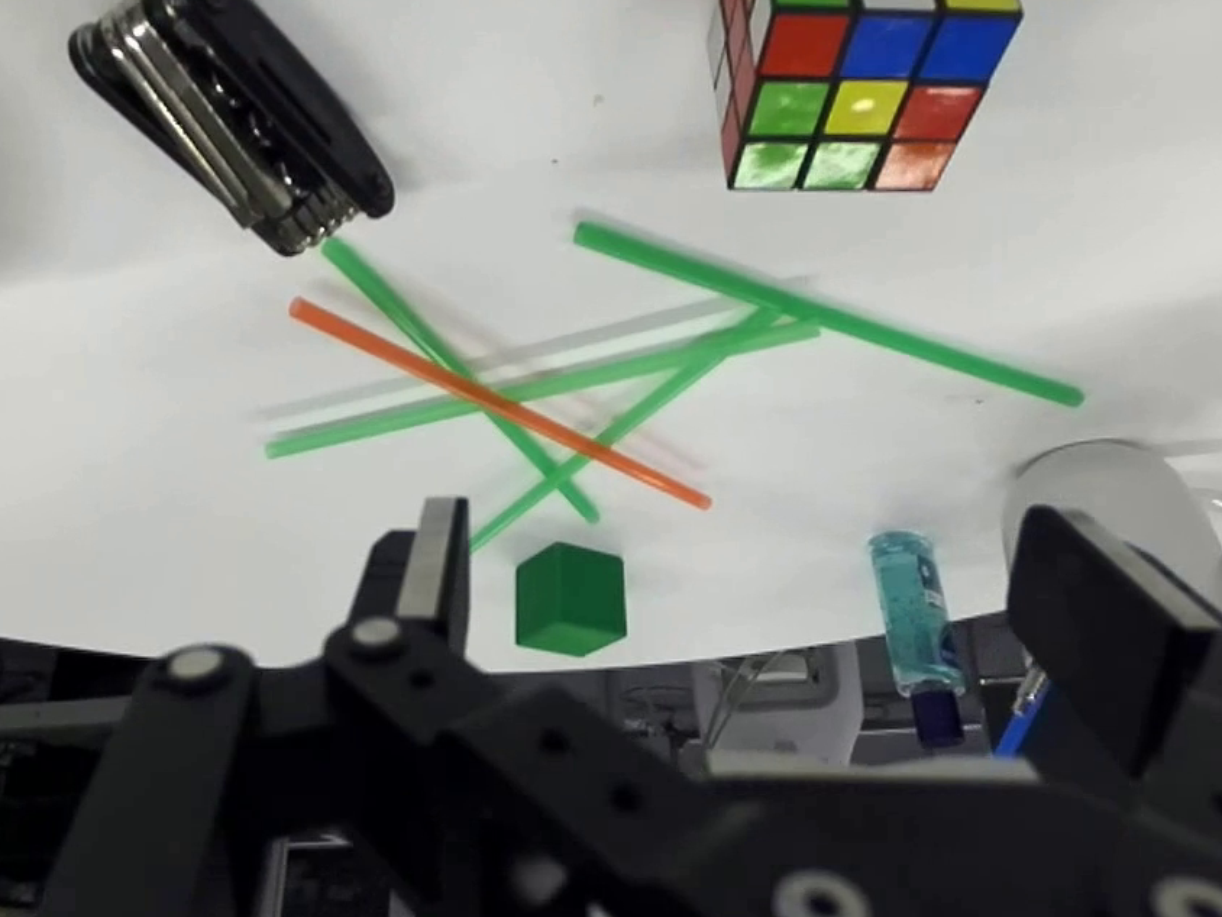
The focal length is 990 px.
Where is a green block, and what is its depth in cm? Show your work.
Location: (568, 583)
Opposite edges: (571, 545), (571, 655)
Size in pixels = 655 - 545 = 110 px
Real size ≈ 6.8 cm
Depth = focal length * real size / size in pixels = 990 * 6.8 / 110 = 61.2 cm
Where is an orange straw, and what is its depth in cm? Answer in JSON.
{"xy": [303, 310], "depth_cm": 34.6}
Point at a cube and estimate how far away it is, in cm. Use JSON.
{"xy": [869, 3], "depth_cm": 20.8}
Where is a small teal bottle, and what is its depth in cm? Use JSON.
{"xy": [927, 672], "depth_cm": 53.6}
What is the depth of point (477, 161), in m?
0.32
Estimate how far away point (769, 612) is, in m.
0.68
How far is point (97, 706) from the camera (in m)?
2.28
